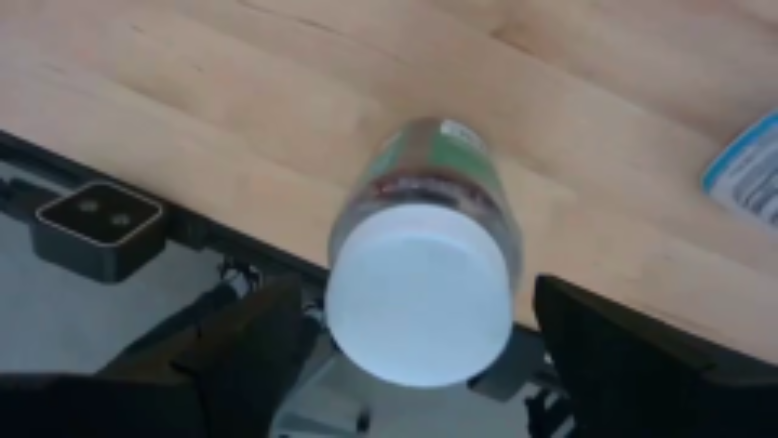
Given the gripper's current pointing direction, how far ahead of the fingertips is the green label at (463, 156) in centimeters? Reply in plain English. Close to 4 cm.
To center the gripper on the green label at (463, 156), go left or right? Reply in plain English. I'm going with right.
